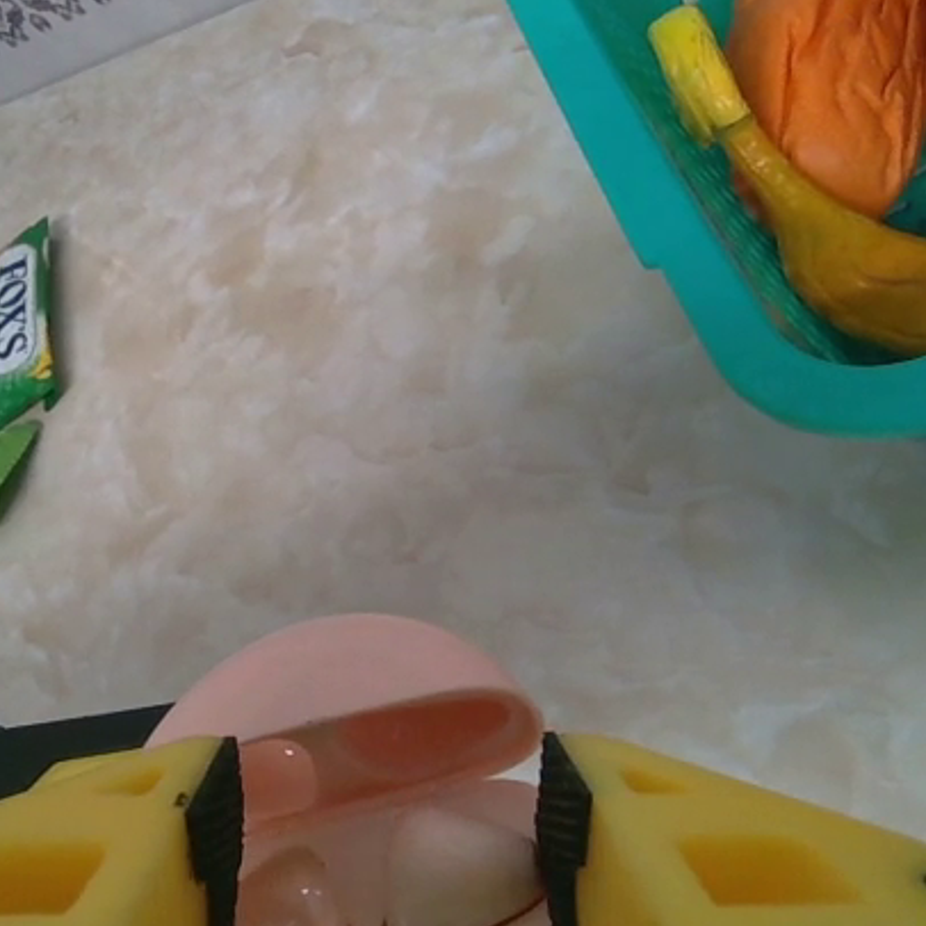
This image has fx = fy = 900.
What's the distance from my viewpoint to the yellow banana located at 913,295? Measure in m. 0.227
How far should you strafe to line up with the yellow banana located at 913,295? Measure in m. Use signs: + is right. 0.134
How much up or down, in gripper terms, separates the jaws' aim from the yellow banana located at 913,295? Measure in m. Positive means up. 0.008
